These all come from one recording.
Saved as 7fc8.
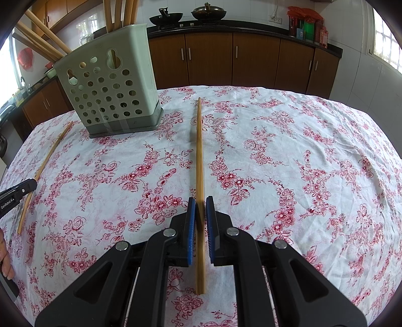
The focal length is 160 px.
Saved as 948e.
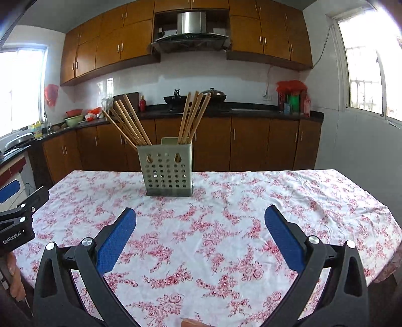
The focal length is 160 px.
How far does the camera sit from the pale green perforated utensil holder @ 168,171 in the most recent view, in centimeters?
around 37.5 cm
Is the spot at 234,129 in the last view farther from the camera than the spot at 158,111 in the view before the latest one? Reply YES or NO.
YES
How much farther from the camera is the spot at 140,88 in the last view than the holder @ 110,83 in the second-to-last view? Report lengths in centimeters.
168.4 cm
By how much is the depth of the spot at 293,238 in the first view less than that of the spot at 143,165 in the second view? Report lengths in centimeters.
26.4 cm
